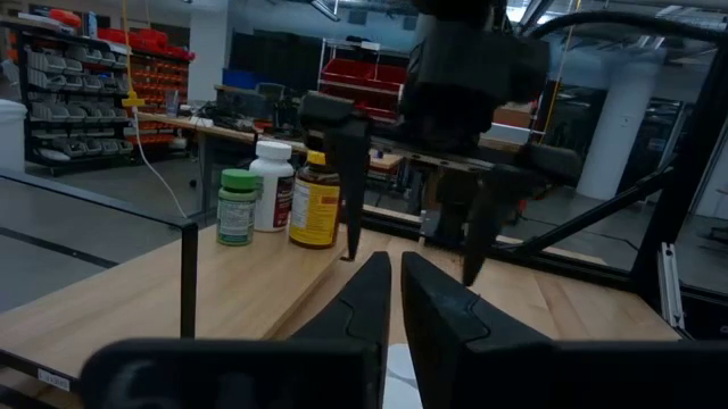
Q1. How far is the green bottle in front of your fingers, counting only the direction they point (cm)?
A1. Roughly 34.9 cm.

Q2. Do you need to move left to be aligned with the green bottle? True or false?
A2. True.

